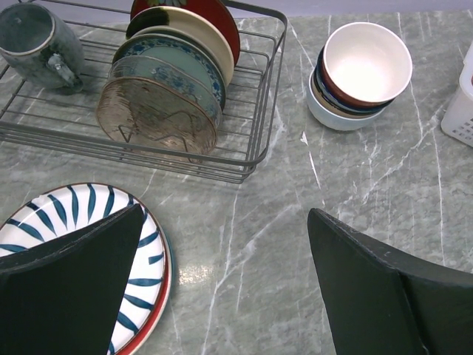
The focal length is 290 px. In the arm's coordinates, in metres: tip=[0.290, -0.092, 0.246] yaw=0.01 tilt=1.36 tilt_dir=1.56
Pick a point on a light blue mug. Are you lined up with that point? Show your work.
Light blue mug: at (40, 46)
Spot straight below the gripper: (216, 280)
Error right in the image ≈ -0.238 m
Error up in the image ≈ 0.262 m
Image right, in the arm's axes = (cos(yaw), sin(yaw)) = (cos(0.01), sin(0.01)) = (1.000, 0.010)
Image up, in the arm's axes = (-sin(yaw), cos(yaw)) = (-0.010, 1.000)
Move = error right × image right + error up × image up = -0.238 × (1.000, 0.010) + 0.262 × (-0.010, 1.000) = (-0.241, 0.260) m
New position = tip + move = (0.290, -0.092) + (-0.241, 0.260) = (0.049, 0.168) m
Length of the move = √((-0.241)² + 0.260²) = 0.355 m
Lined up (within 0.02 m)? 0.355 ≥ 0.02, so no
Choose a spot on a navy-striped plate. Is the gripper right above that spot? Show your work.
Navy-striped plate: at (69, 207)
Spot straight below the gripper: (216, 280)
Error right in the image ≈ -0.184 m
Error up in the image ≈ 0.075 m
Image right, in the arm's axes = (cos(yaw), sin(yaw)) = (cos(0.01), sin(0.01)) = (1.000, 0.010)
Image up, in the arm's axes = (-sin(yaw), cos(yaw)) = (-0.010, 1.000)
Move = error right × image right + error up × image up = -0.184 × (1.000, 0.010) + 0.075 × (-0.010, 1.000) = (-0.185, 0.073) m
New position = tip + move = (0.290, -0.092) + (-0.185, 0.073) = (0.105, -0.019) m
Length of the move = √((-0.185)² + 0.073²) = 0.199 m
Lined up (within 0.02 m)? 0.199 ≥ 0.02, so no
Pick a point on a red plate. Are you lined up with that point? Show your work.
Red plate: at (212, 10)
Spot straight below the gripper: (216, 280)
Error right in the image ≈ -0.021 m
Error up in the image ≈ 0.298 m
Image right, in the arm's axes = (cos(yaw), sin(yaw)) = (cos(0.01), sin(0.01)) = (1.000, 0.010)
Image up, in the arm's axes = (-sin(yaw), cos(yaw)) = (-0.010, 1.000)
Move = error right × image right + error up × image up = -0.021 × (1.000, 0.010) + 0.298 × (-0.010, 1.000) = (-0.024, 0.298) m
New position = tip + move = (0.290, -0.092) + (-0.024, 0.298) = (0.266, 0.206) m
Length of the move = √((-0.024)² + 0.298²) = 0.299 m
Lined up (within 0.02 m)? 0.299 ≥ 0.02, so no
